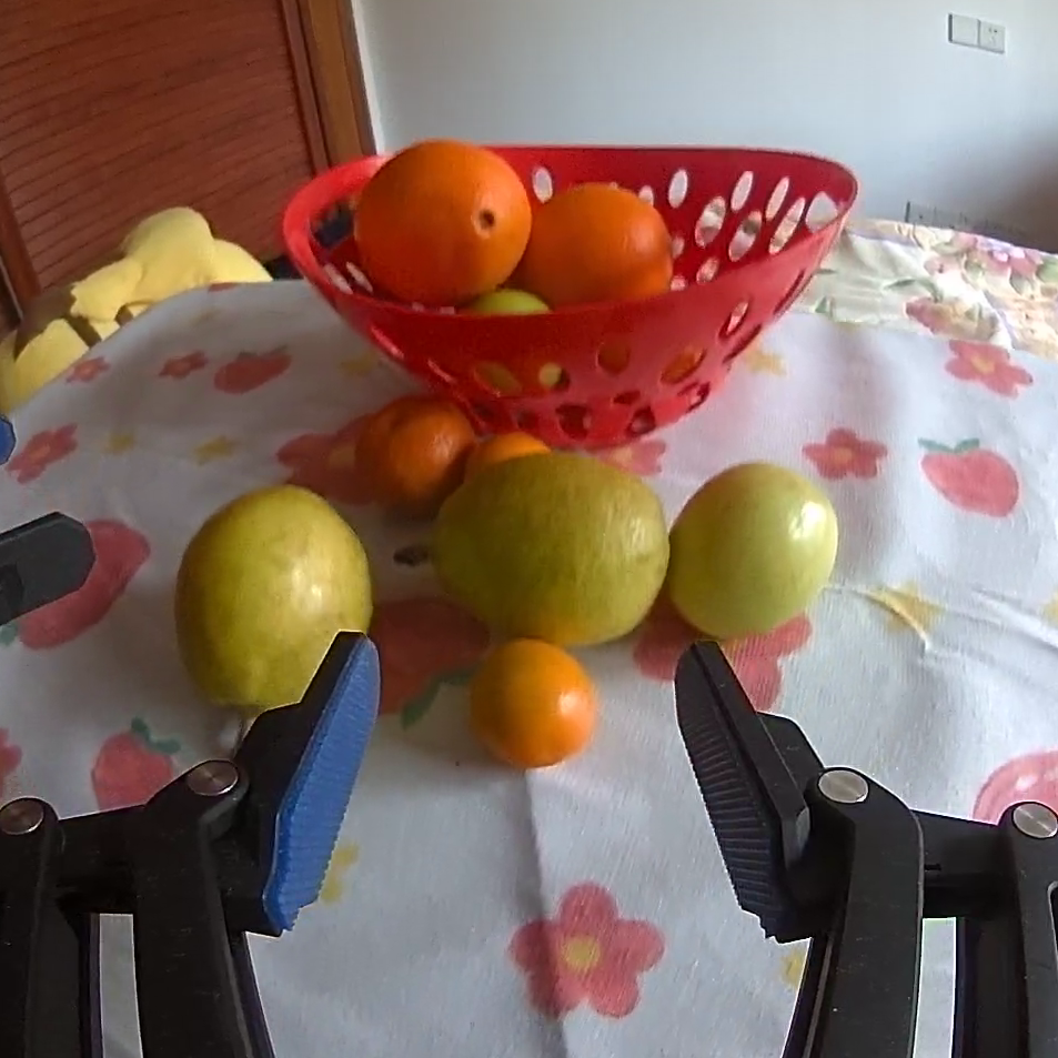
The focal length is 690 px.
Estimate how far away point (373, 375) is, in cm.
35.2
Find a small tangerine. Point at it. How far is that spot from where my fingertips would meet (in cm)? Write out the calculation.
Where the fingertips would meet: at (530, 657), depth: about 12.9 cm
Small tangerine: at (531, 704), depth: about 16.2 cm
Forward = object depth - fingertip depth = 16.2 - 12.9 = 3.3 cm
Right of the fingertips: about 0.0 cm
Down from the fingertips: about 2.2 cm
Total distance = sqrt(forward^2 + right^2 + down^2) = sqrt(3.3^2 + 0.0^2 + 2.2^2) = 4.0 cm
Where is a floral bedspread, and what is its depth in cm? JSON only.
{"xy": [988, 278], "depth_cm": 96.5}
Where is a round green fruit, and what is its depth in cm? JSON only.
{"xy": [754, 547], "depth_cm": 17.9}
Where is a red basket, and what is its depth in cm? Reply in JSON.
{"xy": [723, 340], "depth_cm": 22.0}
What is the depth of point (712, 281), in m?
0.187
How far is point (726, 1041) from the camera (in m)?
0.109
